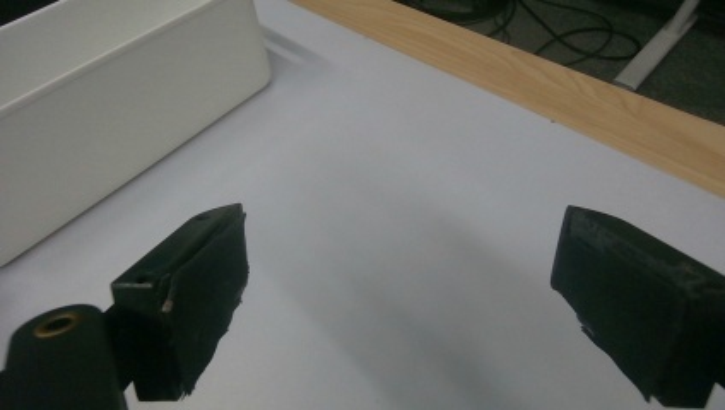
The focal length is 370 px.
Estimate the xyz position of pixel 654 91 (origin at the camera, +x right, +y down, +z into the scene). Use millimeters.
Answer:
(932, -361, 1176)

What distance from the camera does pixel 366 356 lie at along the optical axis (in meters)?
0.209

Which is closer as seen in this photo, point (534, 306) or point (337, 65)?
point (534, 306)

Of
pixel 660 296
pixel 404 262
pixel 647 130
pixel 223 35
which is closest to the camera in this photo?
pixel 660 296

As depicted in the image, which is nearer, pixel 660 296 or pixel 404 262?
pixel 660 296

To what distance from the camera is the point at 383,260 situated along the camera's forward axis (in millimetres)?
240

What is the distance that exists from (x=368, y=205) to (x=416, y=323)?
8.8 centimetres

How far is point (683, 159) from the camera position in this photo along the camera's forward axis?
28.8 cm

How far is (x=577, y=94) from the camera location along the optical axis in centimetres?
33.7

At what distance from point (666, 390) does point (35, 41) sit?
386 mm

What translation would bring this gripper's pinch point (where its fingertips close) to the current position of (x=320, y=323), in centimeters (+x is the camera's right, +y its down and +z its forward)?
(-3.3, 6.4, 10.9)

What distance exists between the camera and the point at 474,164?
0.279 m

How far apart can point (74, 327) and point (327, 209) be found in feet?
0.688

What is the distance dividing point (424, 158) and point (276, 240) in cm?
12.7

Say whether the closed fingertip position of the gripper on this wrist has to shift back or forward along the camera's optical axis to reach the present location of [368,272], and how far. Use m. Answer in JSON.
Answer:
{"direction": "forward", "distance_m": 0.124}

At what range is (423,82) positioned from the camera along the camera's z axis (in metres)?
0.335

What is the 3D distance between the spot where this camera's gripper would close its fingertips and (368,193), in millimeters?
160

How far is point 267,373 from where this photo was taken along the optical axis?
208mm

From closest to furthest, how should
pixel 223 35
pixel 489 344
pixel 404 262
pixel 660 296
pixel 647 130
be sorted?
pixel 660 296, pixel 489 344, pixel 404 262, pixel 223 35, pixel 647 130

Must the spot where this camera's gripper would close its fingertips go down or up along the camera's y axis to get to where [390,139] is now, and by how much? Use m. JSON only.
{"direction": "up", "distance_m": 0.059}

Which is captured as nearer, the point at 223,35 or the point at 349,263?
the point at 349,263

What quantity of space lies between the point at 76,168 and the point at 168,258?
0.808 feet

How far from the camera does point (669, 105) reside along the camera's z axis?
3.746ft

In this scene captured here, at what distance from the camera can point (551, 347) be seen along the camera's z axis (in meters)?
0.204

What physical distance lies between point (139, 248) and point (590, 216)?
27.5 cm

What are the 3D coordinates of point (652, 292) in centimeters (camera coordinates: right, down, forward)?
(5.0, 1.5, 6.3)

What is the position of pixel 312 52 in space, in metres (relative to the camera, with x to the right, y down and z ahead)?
(-0.050, -0.153, 0.372)
